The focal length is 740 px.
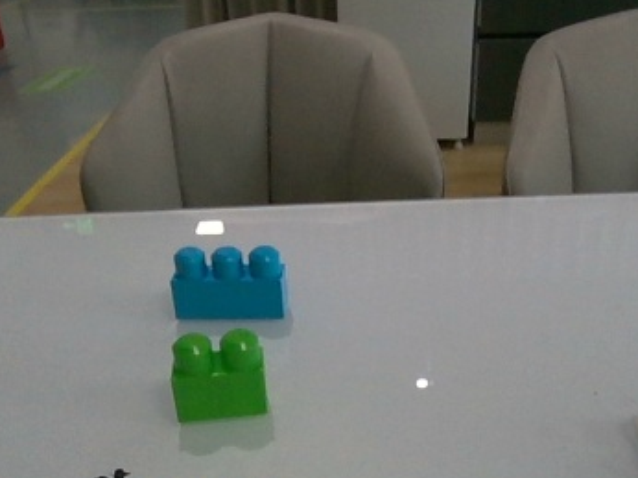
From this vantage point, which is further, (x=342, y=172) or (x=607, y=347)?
(x=342, y=172)

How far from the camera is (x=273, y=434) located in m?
0.498

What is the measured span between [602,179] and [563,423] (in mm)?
651

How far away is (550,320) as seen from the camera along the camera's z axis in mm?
627

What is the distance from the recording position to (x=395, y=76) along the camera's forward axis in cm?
103.8

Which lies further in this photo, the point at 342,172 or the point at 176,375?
the point at 342,172

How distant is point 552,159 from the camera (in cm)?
101.0

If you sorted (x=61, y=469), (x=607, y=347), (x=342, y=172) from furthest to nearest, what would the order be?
(x=342, y=172), (x=607, y=347), (x=61, y=469)

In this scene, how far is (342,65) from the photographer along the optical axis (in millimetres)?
1051

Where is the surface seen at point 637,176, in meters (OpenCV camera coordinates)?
(0.466, -0.091, 1.076)

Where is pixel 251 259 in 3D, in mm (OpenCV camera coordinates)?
(-56, 18, 624)

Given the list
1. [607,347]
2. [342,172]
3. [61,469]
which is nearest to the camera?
[61,469]

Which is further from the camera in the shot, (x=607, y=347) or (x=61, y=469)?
(x=607, y=347)

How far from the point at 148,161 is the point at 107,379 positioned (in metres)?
0.519

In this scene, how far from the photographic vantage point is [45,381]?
1.874 feet

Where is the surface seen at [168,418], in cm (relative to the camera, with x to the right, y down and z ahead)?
(-10.7, 12.8, 52.0)

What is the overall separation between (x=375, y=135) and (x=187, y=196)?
29.3cm

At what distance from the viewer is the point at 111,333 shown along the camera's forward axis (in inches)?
24.91

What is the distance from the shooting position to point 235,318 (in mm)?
639

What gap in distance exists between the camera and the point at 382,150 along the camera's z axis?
1008 mm

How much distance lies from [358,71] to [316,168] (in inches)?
5.81

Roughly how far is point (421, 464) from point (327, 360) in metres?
0.138

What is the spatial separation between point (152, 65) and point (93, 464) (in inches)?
28.09
